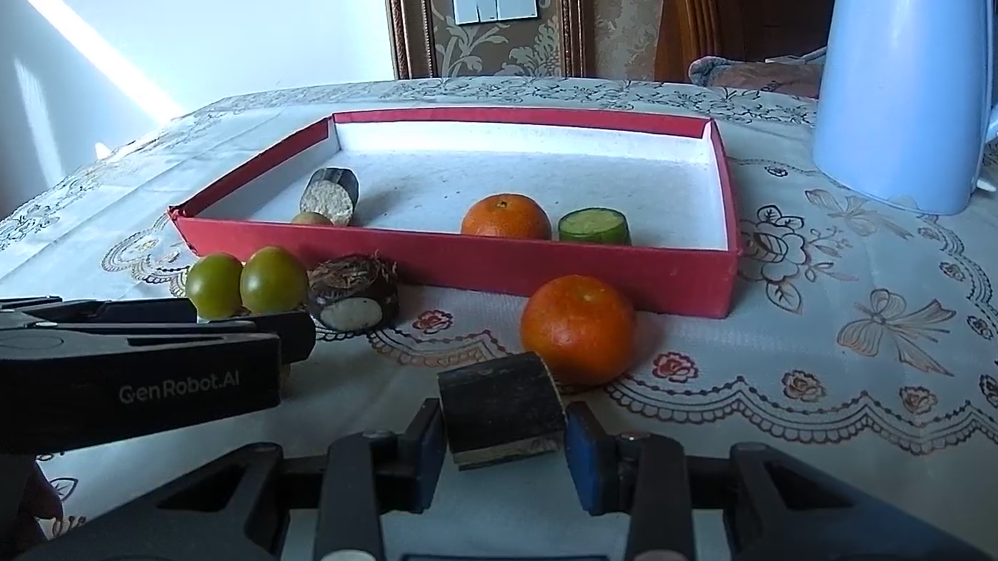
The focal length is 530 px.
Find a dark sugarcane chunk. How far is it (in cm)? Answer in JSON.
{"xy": [502, 408], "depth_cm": 13.5}
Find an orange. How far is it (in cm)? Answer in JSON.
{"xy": [577, 321], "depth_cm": 18.2}
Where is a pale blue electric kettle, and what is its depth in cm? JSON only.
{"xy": [906, 111], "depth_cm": 27.9}
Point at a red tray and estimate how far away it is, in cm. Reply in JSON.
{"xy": [422, 166], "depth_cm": 38.9}
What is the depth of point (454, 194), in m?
0.342
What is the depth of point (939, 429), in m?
0.144
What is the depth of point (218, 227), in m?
0.273
